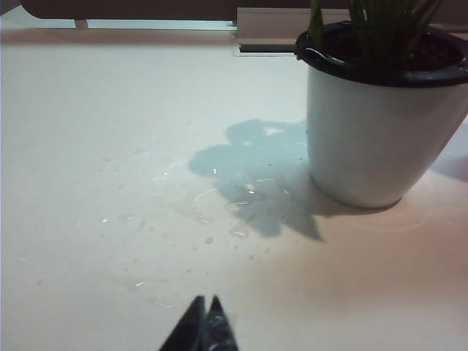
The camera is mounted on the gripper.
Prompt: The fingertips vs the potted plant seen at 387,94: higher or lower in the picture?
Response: In the picture, the fingertips appear lower than the potted plant seen at 387,94.

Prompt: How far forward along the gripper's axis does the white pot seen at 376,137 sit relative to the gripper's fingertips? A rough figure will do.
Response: Measured along the approach axis, the fingertips are short of the white pot seen at 376,137 by 0.15 m.

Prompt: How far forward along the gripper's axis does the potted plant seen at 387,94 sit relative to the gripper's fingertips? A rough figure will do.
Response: Measured along the approach axis, the fingertips are short of the potted plant seen at 387,94 by 0.14 m.

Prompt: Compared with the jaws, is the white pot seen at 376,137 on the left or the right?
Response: The white pot seen at 376,137 is positioned to the gripper's right.

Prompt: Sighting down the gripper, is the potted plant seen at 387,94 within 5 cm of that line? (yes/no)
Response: No

